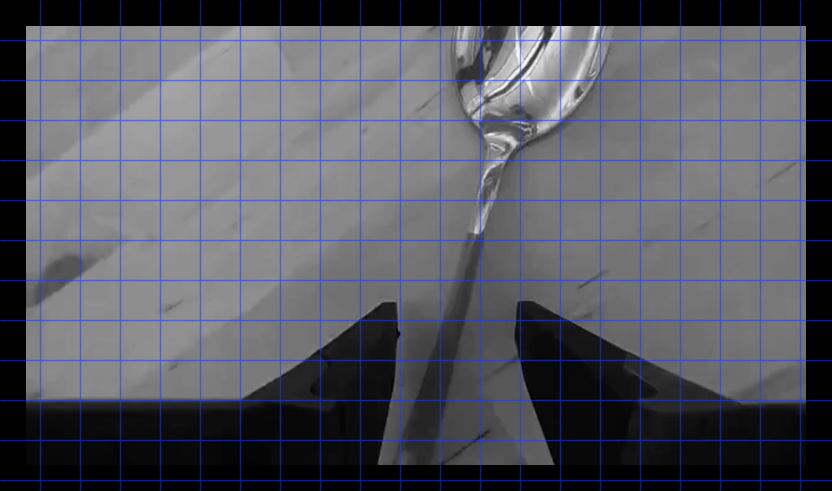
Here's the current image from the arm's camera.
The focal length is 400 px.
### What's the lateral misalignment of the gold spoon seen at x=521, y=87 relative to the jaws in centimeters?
It comes to 1.8 centimeters right.

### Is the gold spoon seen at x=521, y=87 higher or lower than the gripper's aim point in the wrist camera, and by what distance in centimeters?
Target offset 6.0 centimeters up.

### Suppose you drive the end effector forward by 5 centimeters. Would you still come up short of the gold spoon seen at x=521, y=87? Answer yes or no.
No.

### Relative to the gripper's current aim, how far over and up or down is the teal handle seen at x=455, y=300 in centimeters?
0.0 centimeters left and 0.4 centimeters up to line up with the teal handle seen at x=455, y=300.

